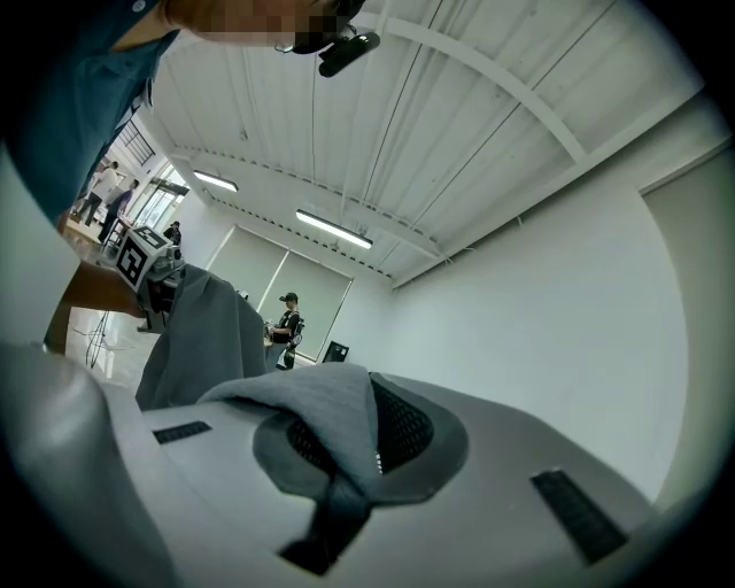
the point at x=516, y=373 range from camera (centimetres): 82
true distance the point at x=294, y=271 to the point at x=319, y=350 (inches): 75
